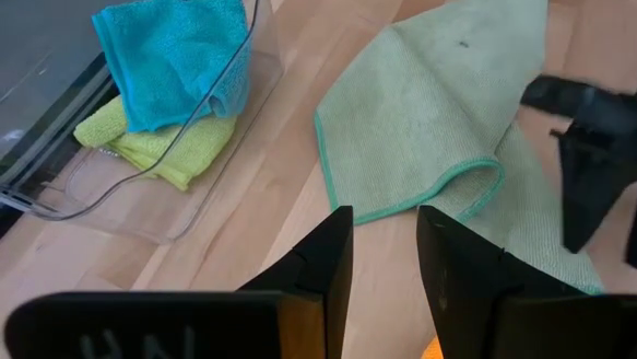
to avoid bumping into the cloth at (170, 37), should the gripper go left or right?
Right
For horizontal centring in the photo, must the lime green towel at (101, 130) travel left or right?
Right
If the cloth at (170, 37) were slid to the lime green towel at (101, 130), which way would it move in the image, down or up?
Down
